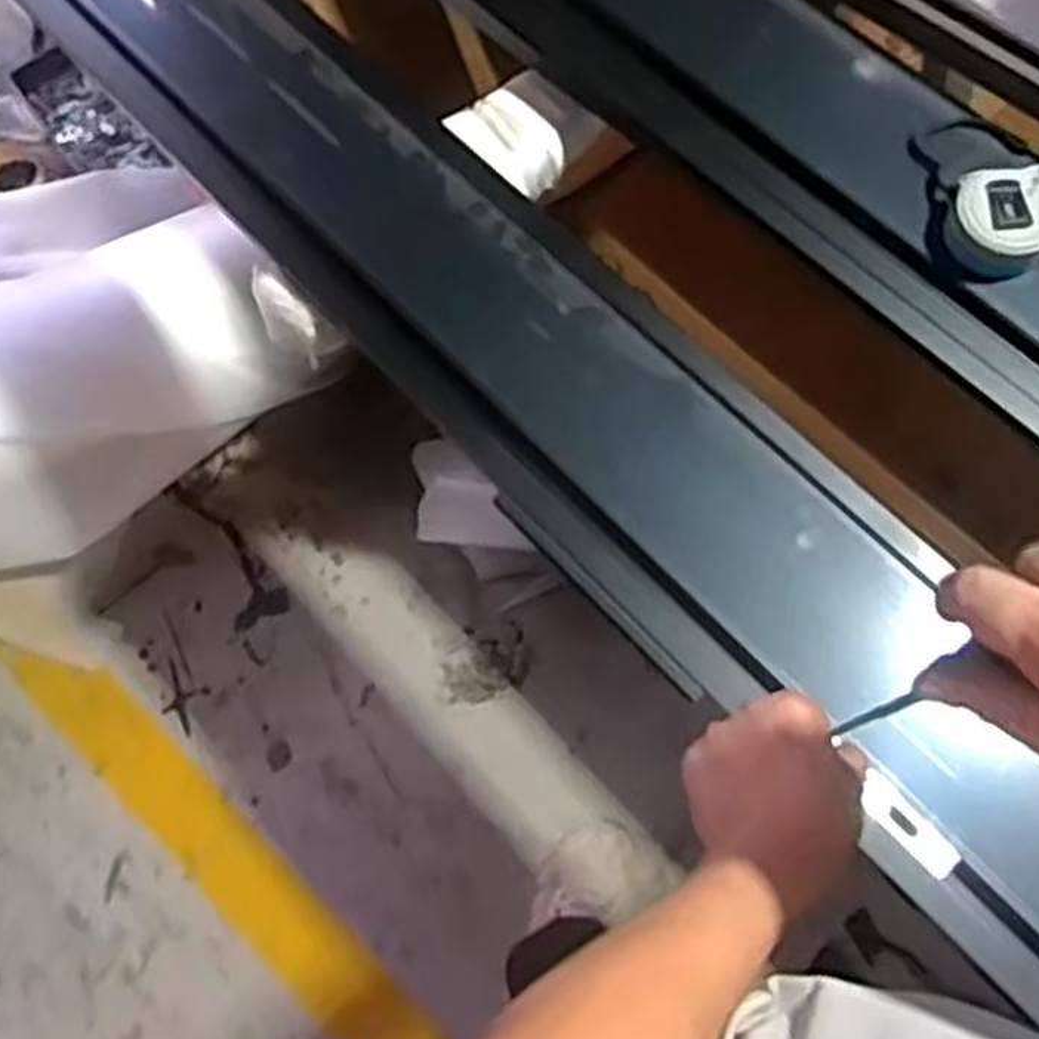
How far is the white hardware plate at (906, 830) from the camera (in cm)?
65.5
